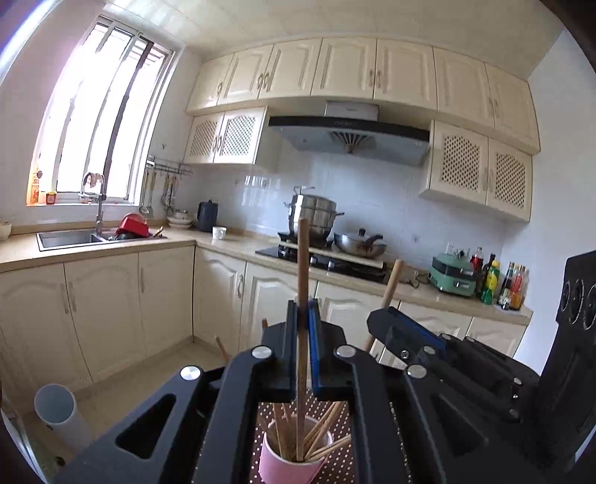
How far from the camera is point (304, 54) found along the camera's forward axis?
1105mm

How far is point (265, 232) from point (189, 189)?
0.805 metres

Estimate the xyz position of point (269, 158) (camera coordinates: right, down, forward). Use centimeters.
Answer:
(-21.9, -66.7, 157.7)

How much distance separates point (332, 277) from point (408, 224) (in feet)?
2.414

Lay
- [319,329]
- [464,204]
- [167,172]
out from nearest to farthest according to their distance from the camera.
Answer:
1. [319,329]
2. [464,204]
3. [167,172]

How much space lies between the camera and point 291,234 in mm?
1358

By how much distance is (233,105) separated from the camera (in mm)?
1382

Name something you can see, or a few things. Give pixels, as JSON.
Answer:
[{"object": "steel sink", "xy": [71, 238]}, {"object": "steel stacked steamer pot", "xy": [312, 218]}, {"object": "white plastic tube", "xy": [62, 415]}, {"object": "pink cup", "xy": [289, 460]}]

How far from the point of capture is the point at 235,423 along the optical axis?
47 millimetres

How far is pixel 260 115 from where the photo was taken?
4.545 ft

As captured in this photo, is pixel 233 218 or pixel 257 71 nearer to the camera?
pixel 257 71

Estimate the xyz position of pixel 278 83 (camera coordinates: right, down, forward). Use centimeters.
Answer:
(-14.1, -106.9, 119.8)

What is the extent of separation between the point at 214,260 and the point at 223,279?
124 millimetres

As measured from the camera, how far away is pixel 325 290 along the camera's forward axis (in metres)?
1.082

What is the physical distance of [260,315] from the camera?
1229 mm

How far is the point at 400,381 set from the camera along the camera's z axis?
6.7 centimetres

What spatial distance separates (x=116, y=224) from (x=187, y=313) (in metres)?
0.807

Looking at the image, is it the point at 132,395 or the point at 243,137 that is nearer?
the point at 132,395
